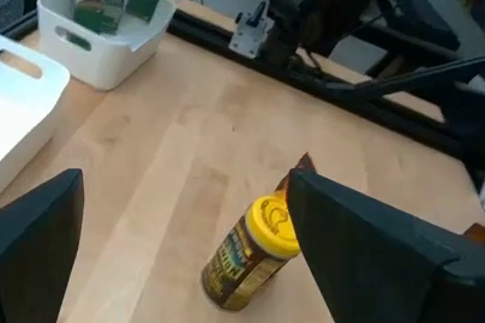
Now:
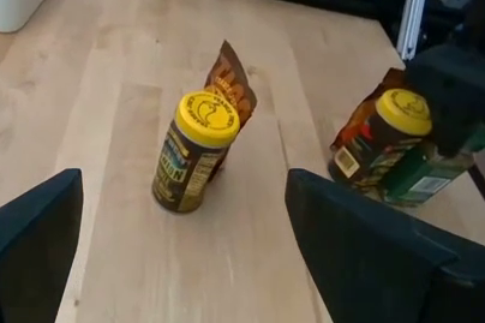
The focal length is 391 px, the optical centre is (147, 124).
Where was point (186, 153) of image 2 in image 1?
[249, 253]
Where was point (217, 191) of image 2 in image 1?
[267, 298]
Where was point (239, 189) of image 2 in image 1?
[288, 300]
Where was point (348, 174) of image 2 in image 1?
hidden
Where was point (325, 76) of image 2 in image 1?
[397, 205]
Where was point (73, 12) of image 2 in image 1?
[162, 84]
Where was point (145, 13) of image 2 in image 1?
[228, 100]
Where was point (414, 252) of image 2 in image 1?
on the gripper
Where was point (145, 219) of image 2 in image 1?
[189, 304]
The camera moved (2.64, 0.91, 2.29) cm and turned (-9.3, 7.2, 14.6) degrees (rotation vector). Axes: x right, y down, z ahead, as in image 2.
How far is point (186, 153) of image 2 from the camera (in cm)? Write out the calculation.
Match in image 1: (249, 253)
Lens distortion: small
Corrected for the turn = (249, 253) rotated by (9.3, -7.2, -14.6) degrees = (215, 162)
Parallax in x = 215 - 186 = 29 px
Pixels from centre = 215 - 147 = 68 px
Depth = (focal length × move right - pixels from centre × move ahead) / parallax = (391 × 2.64 - 68 × 2.29) / 29 = (1032.24 - 155.72) / 29 = 876.52 / 29 = 30.2 cm
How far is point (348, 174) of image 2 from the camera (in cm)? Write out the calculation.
Match in image 1: hidden, so can't triangulate
Depth by eye ≈ 39.2 cm
